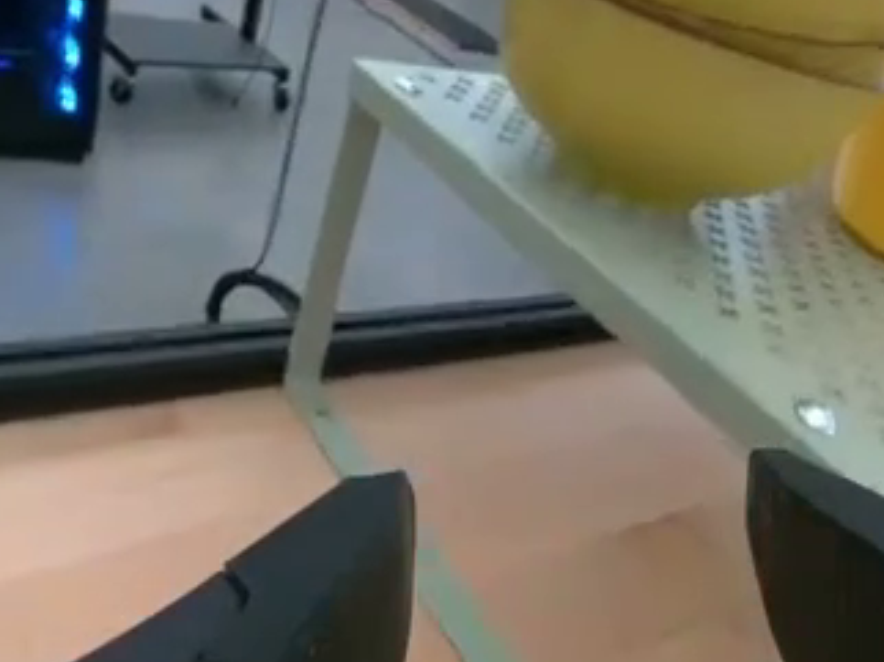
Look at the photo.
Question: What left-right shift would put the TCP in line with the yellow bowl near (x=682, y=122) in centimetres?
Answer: right by 4cm

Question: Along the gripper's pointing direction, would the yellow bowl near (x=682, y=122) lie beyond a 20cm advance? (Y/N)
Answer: N

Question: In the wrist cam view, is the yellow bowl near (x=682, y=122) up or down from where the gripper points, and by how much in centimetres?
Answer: up by 3cm

